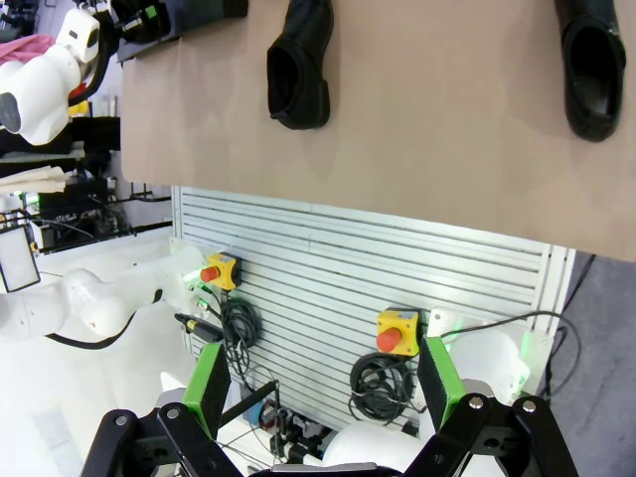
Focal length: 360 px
Input: Give me the range from the camera to the spot at pixel (171,359). Answer in millimeters.
Output: 1223
Input: So how far away from us is the spot at pixel (251,173) in this picture, in millimeters?
Output: 667
Input: ok so the spot at pixel (273,290) and the spot at pixel (541,305), which one is further away from the camera in this shot
Output: spot at pixel (273,290)
Input: i need the depth for the spot at pixel (252,17)
Answer in millimeters.
Output: 584
Input: From this vantage point, how far off is the spot at pixel (174,25), in millimeters?
Output: 616
Input: Camera-to-spot at pixel (378,256) range, in millimeters?
Output: 710
Input: Straight-line distance, the spot at pixel (251,173) to the spot at pixel (174,25), in millimeters?
Output: 372
